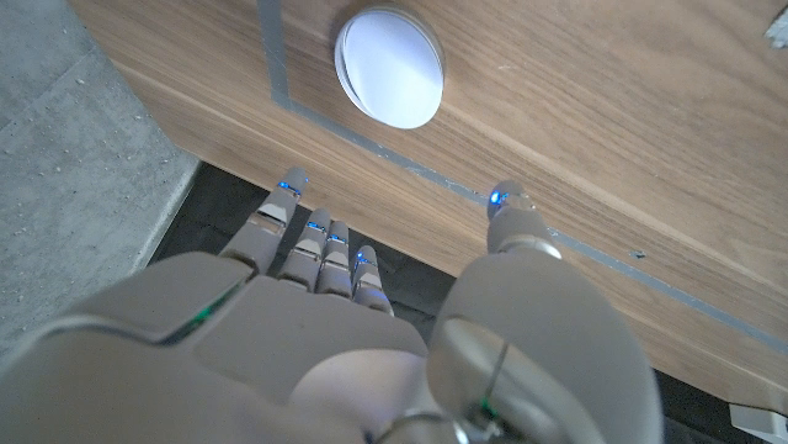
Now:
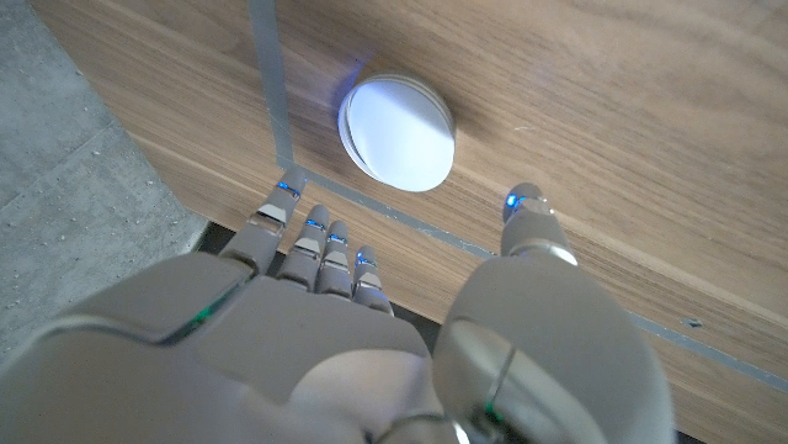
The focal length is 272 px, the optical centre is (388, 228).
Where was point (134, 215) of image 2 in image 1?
[125, 150]
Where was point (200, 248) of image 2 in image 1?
[192, 188]
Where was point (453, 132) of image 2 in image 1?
[443, 69]
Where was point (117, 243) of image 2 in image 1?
[111, 178]
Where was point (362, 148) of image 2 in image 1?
[357, 84]
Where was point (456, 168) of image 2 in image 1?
[444, 106]
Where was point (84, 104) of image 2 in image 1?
[62, 25]
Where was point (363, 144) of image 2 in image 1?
[358, 80]
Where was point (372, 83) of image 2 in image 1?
[368, 15]
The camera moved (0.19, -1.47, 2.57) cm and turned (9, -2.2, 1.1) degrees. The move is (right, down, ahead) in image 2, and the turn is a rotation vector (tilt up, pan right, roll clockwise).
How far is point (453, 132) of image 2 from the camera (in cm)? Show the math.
Same point in image 1: (443, 69)
Lens distortion: small, but non-square pixels can throw off triangulation
Depth by eye ≈ 17.6 cm
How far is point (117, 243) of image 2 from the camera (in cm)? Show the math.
Same point in image 1: (111, 178)
Lens distortion: small
Without the rotation = (111, 178) rotated by (-9, 2.2, -1.1) degrees = (135, 227)
Disparity in x = 135 − 117 = 18 px
Pixels from centre = 135 − 388 = -253 px
Depth = (focal length × move right − pixels from centre × move ahead) ÷ disparity = (272 × 0.19 − (-253) × 2.57) ÷ 18 = (51.68 − (-650.21)) ÷ 18 = 701.89 ÷ 18 = 39.0 cm
